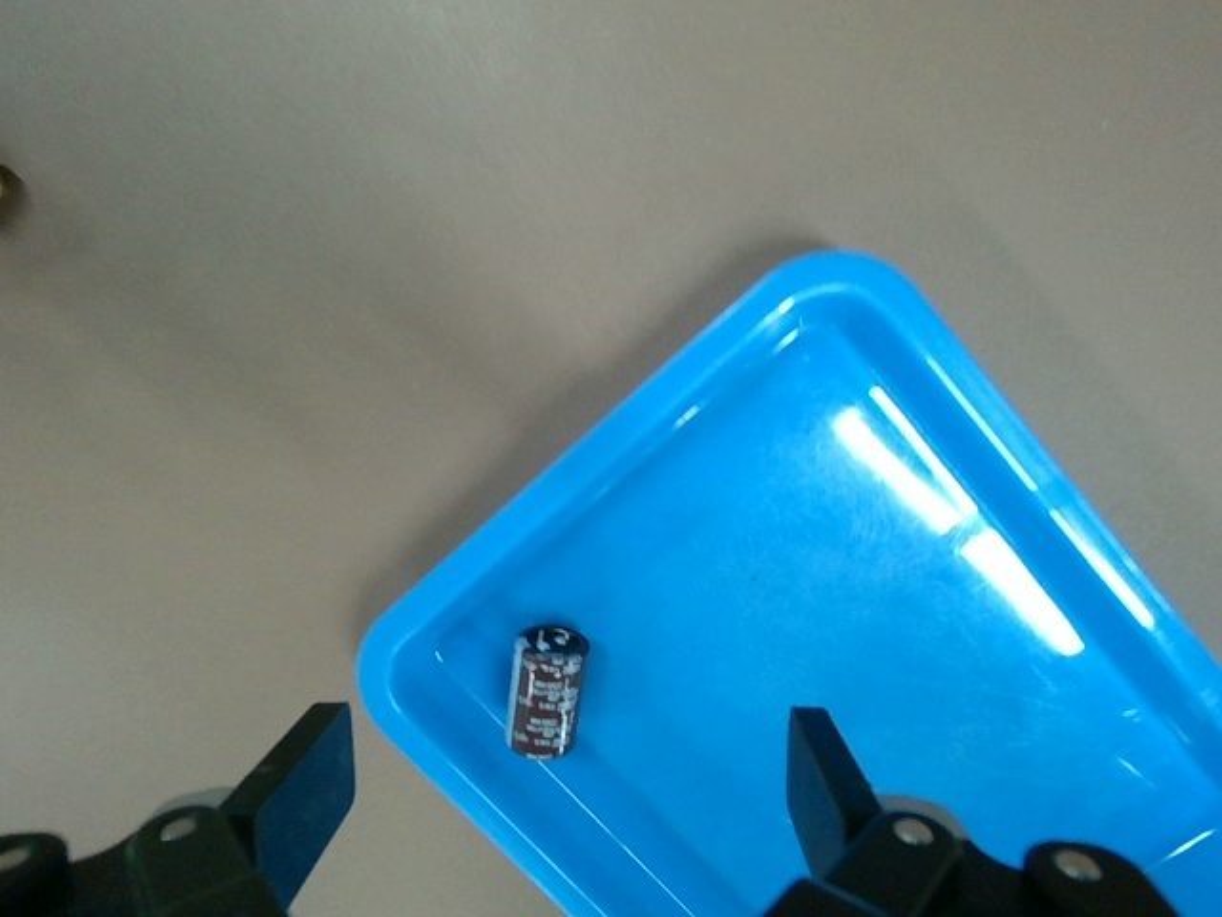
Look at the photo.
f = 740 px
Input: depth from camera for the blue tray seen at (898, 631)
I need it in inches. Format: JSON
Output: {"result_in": 12.0}
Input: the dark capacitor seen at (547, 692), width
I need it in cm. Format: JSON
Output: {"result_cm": 2.8}
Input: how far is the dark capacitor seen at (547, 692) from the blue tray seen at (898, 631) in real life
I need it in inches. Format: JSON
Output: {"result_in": 5.8}
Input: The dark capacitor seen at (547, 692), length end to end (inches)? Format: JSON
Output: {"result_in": 2.1}
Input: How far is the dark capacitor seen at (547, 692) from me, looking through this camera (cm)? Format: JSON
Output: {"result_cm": 28.9}
